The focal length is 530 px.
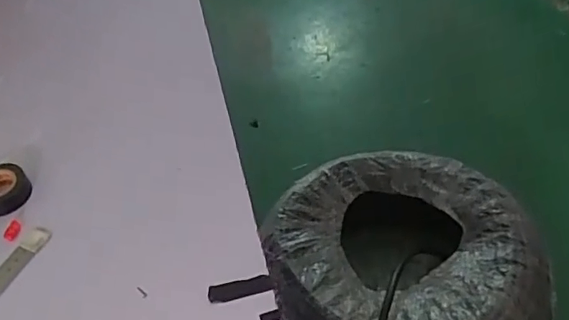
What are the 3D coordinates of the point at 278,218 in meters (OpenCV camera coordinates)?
(-0.012, 0.119, 1.094)

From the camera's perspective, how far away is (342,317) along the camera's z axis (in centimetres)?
94.3

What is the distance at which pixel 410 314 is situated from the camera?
95.6 centimetres

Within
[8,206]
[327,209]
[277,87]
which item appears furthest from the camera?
[277,87]

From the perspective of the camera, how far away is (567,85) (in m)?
1.838

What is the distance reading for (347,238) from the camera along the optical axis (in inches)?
47.58

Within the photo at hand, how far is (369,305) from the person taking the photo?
38.20 inches

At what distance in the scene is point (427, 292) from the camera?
3.255 ft

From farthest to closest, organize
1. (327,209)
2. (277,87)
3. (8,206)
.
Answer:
1. (277,87)
2. (327,209)
3. (8,206)

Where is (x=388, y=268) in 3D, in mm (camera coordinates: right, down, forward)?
(234, 246, 1234)

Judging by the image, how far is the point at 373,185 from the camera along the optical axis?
1164mm

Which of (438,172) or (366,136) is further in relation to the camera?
(366,136)

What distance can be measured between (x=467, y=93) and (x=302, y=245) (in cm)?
108.6

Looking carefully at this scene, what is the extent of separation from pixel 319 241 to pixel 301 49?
3.154 feet

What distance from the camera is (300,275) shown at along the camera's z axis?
1009mm

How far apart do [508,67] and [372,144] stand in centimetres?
51.1

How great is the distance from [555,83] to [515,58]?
0.164 metres

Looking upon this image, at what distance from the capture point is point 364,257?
1.225m

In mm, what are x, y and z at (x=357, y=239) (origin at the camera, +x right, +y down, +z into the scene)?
(161, 178, 1207)

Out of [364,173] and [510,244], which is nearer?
[510,244]

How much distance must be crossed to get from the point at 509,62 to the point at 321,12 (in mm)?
694

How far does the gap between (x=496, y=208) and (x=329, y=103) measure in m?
0.820

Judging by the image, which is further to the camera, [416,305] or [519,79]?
[519,79]
